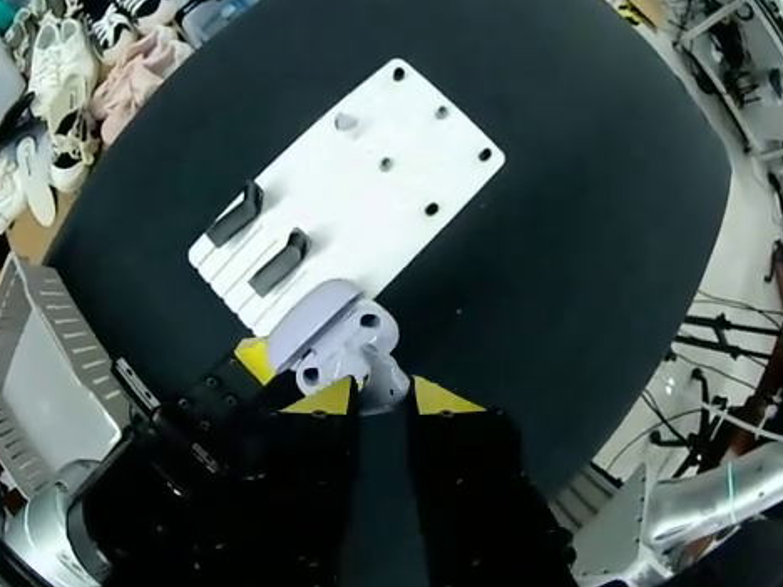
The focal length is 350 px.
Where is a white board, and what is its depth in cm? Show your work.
Pixel: (394, 153)
Opposite edges: (286, 149), (403, 267)
Apparent size = sqrt((403 - 286)^2 + (267 - 149)^2) = 166 px
Physical size: about 15.9 cm
Depth = focal length * physical size / apparent size = 350 * 15.9 / 166 = 33.5 cm
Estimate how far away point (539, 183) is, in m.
0.348
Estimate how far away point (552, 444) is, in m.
0.336
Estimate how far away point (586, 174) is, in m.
0.354
